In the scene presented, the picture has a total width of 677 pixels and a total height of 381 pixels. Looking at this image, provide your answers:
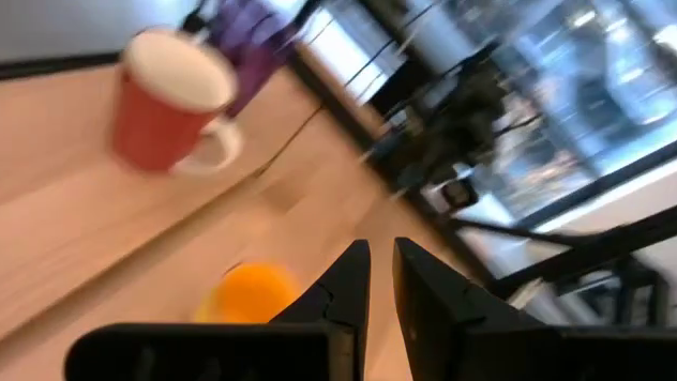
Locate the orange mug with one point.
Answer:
(246,296)

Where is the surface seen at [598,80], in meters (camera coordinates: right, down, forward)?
(1.416, -0.599, 1.866)

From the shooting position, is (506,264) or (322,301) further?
(506,264)

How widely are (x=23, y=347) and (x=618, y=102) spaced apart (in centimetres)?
247.3

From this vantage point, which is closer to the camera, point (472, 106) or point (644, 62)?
point (472, 106)

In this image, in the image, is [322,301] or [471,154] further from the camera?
[471,154]

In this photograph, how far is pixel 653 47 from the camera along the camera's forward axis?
5.664ft

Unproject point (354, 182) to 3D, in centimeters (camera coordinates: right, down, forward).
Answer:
(2.9, -1.5, 65.1)

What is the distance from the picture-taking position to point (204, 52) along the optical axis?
32.1cm

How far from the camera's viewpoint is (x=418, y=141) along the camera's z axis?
52.6cm

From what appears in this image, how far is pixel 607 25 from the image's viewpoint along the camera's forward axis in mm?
1743

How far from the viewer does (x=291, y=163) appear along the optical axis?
56.9 cm

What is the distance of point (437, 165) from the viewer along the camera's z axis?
507 mm

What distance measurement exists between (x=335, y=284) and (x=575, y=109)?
2.381 m

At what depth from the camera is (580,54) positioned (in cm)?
183.6

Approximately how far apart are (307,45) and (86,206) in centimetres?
60.6

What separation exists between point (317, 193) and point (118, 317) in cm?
32.9

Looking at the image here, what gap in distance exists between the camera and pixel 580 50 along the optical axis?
183.1 cm
